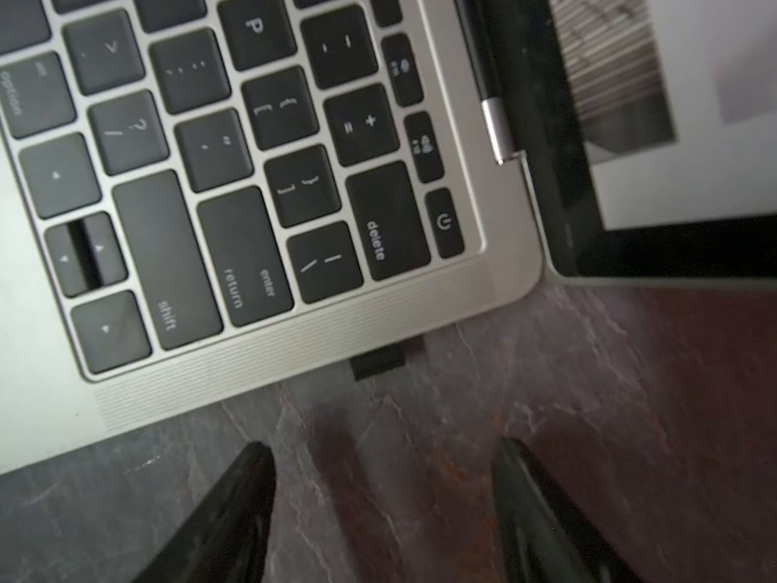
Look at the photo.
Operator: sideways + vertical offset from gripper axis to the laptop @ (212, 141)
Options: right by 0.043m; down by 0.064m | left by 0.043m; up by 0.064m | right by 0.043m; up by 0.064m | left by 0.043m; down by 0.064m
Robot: left by 0.043m; up by 0.064m
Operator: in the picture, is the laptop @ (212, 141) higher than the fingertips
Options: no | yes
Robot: yes
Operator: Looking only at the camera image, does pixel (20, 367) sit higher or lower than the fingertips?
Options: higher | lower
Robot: higher
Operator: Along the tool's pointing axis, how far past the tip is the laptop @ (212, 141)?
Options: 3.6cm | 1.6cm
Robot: 3.6cm
